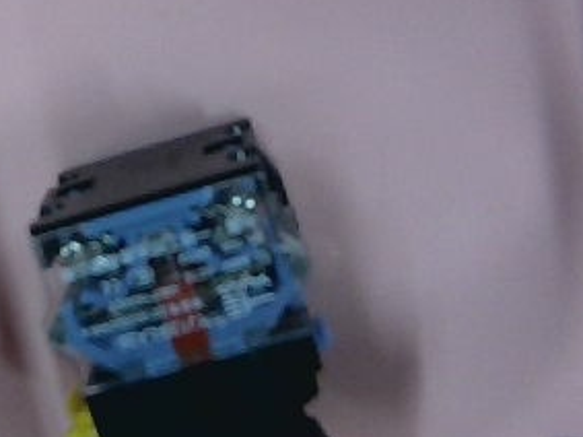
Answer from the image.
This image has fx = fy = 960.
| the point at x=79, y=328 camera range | 12.9cm |
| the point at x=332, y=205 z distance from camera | 15.6cm |
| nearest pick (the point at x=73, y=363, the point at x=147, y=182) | the point at x=147, y=182 |
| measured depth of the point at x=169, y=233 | 12.7cm |
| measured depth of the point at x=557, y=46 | 15.0cm |
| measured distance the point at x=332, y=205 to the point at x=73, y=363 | 5.1cm |
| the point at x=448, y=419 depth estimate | 17.3cm |
